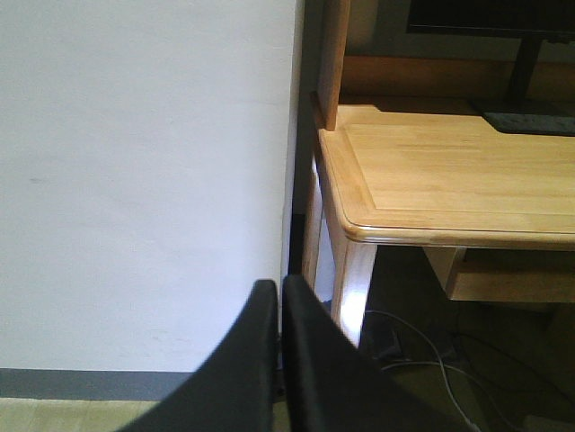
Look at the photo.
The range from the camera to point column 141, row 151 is 776 mm.
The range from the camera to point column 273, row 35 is 680 mm.
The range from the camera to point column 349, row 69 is 925 mm.
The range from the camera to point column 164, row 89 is 722 mm.
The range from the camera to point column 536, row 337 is 1360 mm.
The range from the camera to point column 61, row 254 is 885 mm.
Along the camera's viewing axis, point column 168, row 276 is 916 mm out.
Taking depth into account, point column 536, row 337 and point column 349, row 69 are 1032 mm apart.
